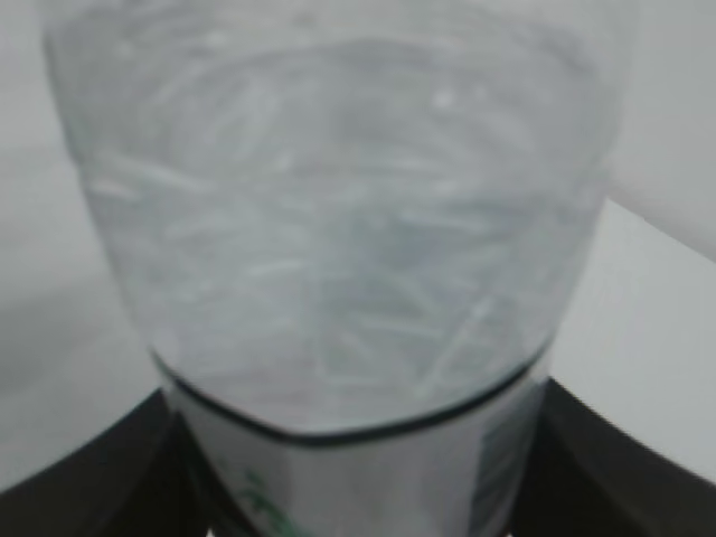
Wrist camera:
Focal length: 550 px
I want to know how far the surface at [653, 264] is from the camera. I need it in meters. About 0.421 m.
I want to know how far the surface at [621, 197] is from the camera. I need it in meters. About 0.479 m.
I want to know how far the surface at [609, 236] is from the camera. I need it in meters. About 0.441 m.
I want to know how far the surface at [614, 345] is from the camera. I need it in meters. About 0.345 m.
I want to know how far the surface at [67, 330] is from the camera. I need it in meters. About 0.281 m.
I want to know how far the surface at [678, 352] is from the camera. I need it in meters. About 0.349 m.
